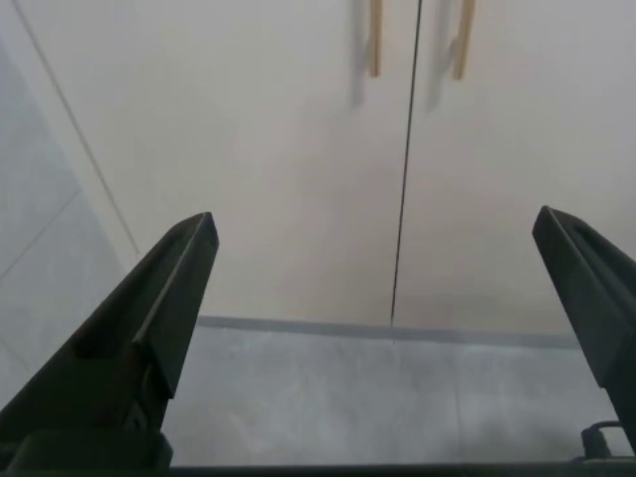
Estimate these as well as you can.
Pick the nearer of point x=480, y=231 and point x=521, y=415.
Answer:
point x=480, y=231
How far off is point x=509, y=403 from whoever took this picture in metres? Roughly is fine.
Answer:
around 0.77 metres
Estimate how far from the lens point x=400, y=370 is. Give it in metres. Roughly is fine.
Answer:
around 0.85 metres
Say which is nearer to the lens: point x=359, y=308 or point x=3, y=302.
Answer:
point x=3, y=302
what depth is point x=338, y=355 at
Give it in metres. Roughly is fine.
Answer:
around 0.88 metres
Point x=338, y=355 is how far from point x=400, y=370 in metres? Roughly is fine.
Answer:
around 0.13 metres
